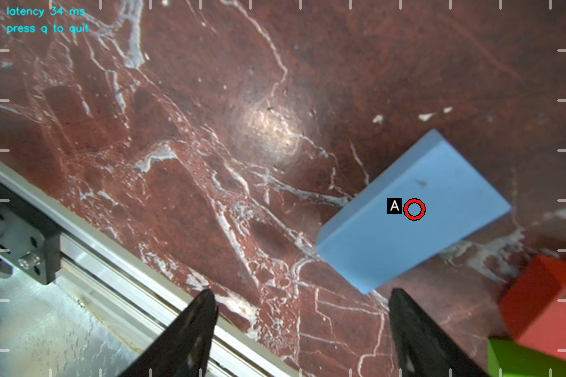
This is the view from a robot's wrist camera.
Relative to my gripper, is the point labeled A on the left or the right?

right

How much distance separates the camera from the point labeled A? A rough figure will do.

about 0.08 meters

